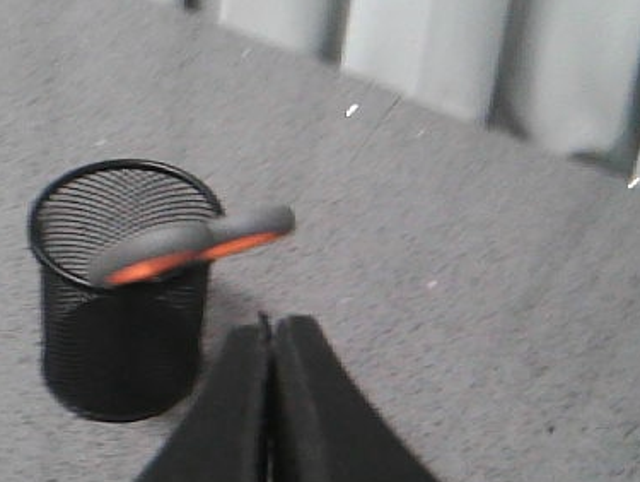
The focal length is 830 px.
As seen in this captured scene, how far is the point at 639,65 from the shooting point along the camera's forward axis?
0.63 metres

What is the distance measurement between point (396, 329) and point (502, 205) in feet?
0.49

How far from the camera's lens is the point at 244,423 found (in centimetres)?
8.7

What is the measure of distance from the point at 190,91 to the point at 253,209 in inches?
5.45

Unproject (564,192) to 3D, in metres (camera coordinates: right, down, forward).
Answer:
(0.175, -0.036, 0.614)

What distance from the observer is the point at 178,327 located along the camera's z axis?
14.99 inches

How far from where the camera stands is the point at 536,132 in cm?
70.4

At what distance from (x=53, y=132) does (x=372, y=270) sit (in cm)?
24.0

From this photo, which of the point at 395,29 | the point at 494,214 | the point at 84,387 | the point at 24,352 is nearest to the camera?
the point at 84,387

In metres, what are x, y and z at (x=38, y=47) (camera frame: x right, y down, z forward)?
(-0.222, -0.152, 0.639)

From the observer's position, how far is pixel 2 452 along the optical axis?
38.9 cm

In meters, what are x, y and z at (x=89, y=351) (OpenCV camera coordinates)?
(-0.103, 0.049, 0.374)

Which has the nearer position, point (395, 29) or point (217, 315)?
point (217, 315)

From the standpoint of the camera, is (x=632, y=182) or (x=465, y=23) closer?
(x=465, y=23)

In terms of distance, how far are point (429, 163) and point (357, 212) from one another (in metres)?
0.09

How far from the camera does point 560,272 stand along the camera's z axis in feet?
1.81

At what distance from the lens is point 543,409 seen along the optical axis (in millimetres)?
466

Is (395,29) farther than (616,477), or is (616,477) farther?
(395,29)

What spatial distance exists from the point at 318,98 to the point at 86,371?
0.33 metres

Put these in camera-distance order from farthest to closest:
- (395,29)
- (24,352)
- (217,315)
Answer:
(395,29)
(217,315)
(24,352)

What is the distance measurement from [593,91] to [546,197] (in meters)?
0.11

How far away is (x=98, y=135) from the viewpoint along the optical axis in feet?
1.88

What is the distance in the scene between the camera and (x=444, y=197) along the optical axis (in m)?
0.59
